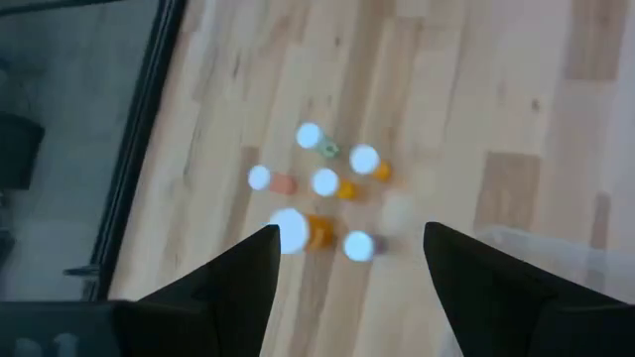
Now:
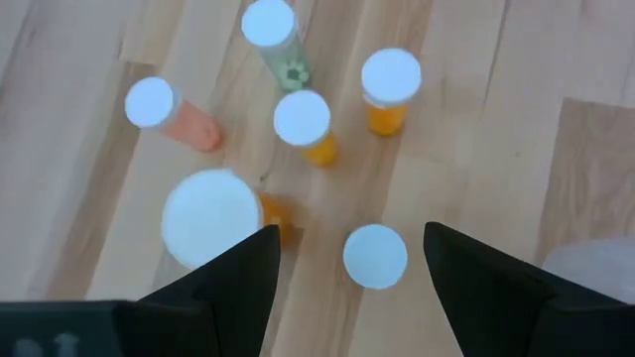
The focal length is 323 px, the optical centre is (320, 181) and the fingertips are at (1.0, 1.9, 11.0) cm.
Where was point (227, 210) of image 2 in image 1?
[291, 228]
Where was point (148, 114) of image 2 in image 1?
[259, 184]
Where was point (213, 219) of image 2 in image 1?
[287, 232]
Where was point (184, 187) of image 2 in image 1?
[272, 219]
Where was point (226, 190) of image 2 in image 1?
[291, 219]
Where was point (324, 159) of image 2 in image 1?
[347, 196]
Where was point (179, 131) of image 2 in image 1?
[272, 189]
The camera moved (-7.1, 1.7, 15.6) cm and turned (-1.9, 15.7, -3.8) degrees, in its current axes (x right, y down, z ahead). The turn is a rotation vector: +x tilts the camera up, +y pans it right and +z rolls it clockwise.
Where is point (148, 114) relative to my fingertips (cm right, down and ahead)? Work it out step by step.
Same point in image 1: (259, 184)
Lens distortion: small
Corrected for the turn = (259, 184) rotated by (1.9, -15.7, 3.8) degrees = (160, 165)
Shift in y = 165 − 114 = 51 px
Pixels from centre = 165 − 181 = -16 px
Depth = (focal length × move down − pixels from centre × move ahead) ÷ shift = (323 × 1.7 − (-16) × 15.6) ÷ 51 = (549.1 − (-249.6)) ÷ 51 = 798.7 ÷ 51 = 15.7 cm
Right of the camera = (x − centre x) × depth ÷ focal length = (148 − 320) × 15.7 ÷ 323 = -8.4 cm
Down from the camera = (y − centre y) × depth ÷ focal length = (114 − 181) × 15.7 ÷ 323 = -3.3 cm
From the fingertips = (right, down, depth) − fingertips = (-8.4, -3.3, 15.7) − (1.0, 1.9, 11.0) = (-9.4, -5.2, 4.7) cm
Between the fingers? no
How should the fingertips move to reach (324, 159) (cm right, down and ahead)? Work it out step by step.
Same point in image 1: (347, 196)
Lens distortion: small
Corrected for the turn = (347, 196) rotated by (1.9, -15.7, 3.8) degrees = (257, 184)
Shift in x = 257 − 324 = -67 px
Pixels from centre = 257 − 320 = -63 px
Depth = (focal length × move right − pixels from centre × move ahead) ÷ shift = (323 × (-7.1) − (-63) × 15.6) ÷ (-67) = (-2293.3 − (-982.8)) ÷ (-67) = -1310.5 ÷ (-67) = 19.6 cm
Right of the camera = (x − centre x) × depth ÷ focal length = (324 − 320) × 19.6 ÷ 323 = 0.2 cm
Down from the camera = (y − centre y) × depth ÷ focal length = (159 − 181) × 19.6 ÷ 323 = -1.3 cm
From the fingertips = (right, down, depth) − fingertips = (0.2, -1.3, 19.6) − (1.0, 1.9, 11.0) = (-0.8, -3.2, 8.6) cm
Between the fingers? no
